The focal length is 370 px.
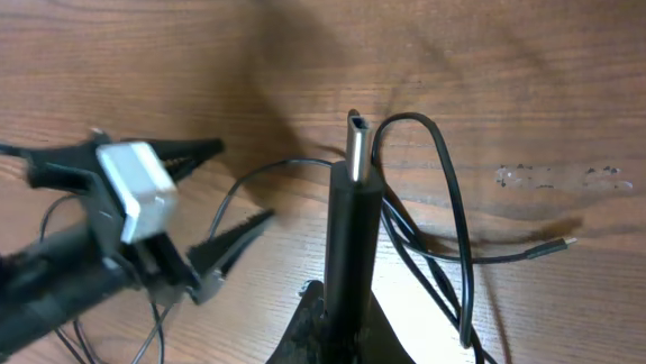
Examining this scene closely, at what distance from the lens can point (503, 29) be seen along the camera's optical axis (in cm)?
25.0

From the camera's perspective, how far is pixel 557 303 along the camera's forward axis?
253mm

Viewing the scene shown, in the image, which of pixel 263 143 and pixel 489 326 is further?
pixel 263 143

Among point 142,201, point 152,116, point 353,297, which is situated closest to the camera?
point 353,297

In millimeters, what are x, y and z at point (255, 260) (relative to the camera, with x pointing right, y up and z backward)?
(-66, -77, -360)

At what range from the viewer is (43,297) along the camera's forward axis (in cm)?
22.0

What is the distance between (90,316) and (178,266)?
1.079 ft

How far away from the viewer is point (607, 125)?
23.1 centimetres

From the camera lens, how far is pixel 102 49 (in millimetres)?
420

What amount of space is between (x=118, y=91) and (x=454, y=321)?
1.374 feet

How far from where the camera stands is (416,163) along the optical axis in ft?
0.935

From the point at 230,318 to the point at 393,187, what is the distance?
22.4cm

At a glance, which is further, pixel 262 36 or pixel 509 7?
pixel 262 36

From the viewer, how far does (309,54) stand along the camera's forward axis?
31.3 centimetres

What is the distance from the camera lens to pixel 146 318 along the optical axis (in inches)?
17.20

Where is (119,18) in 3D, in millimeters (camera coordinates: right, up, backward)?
(-224, 180, -404)

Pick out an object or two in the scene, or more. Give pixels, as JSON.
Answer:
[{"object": "black plug", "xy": [357, 171]}]

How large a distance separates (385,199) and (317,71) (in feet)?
0.405
